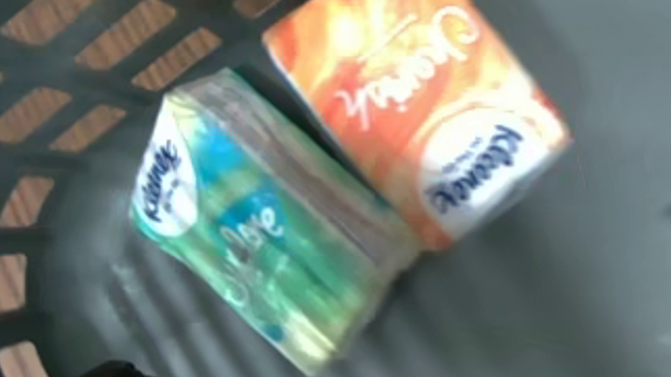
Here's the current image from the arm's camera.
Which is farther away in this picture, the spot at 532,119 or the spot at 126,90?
The spot at 126,90.

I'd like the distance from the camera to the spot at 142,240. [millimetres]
228 mm.

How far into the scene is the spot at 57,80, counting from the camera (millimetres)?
180 mm.

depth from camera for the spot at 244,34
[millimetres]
201 mm.

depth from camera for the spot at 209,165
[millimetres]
179 mm.

